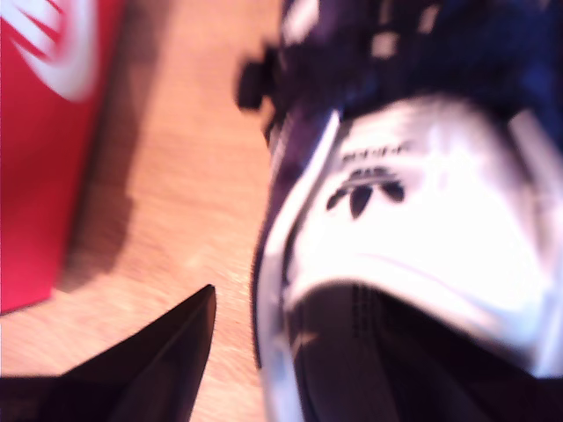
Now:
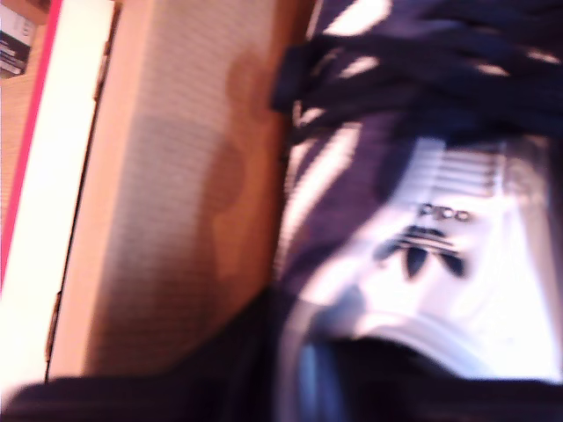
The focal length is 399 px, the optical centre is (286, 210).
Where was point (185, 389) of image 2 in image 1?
on the gripper
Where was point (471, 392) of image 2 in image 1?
on the gripper
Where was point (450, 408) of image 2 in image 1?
on the gripper
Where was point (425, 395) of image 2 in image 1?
on the gripper
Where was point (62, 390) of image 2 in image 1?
on the gripper
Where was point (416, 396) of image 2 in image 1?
on the gripper
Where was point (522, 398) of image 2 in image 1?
on the gripper
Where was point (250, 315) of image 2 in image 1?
on the gripper
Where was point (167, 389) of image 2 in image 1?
on the gripper
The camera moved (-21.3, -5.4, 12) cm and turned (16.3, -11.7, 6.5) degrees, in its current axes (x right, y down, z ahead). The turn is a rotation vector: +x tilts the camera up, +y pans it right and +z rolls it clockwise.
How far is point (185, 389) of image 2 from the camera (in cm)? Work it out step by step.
Same point in image 1: it moves with the camera, so can't triangulate
Depth by eye: about 5.6 cm
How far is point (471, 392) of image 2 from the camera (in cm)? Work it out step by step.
Same point in image 1: it moves with the camera, so can't triangulate
Depth by eye: about 5.5 cm
